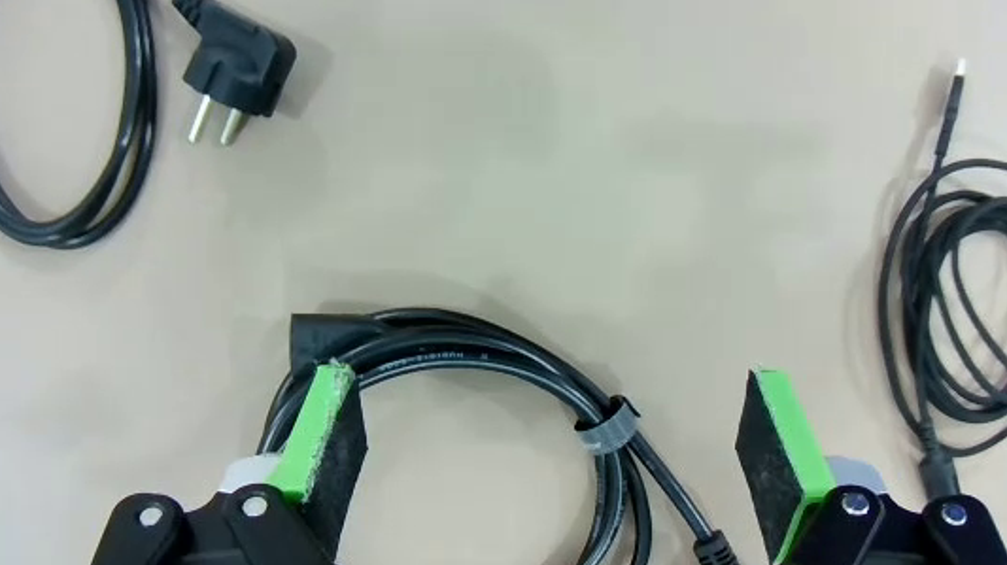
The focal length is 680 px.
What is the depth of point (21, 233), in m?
0.215
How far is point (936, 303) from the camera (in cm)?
29.1
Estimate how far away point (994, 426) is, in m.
0.291
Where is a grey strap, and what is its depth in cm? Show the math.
Position in the image: (613, 433)
Opposite edges: (586, 450), (634, 408)
Span in the image = √((634 − 586)² + (450 − 408)²) = 64 px
Real span ≈ 2.3 cm
Distance = focal length × real span ÷ span in the image = 680 × 2.3 ÷ 64 = 24.4 cm
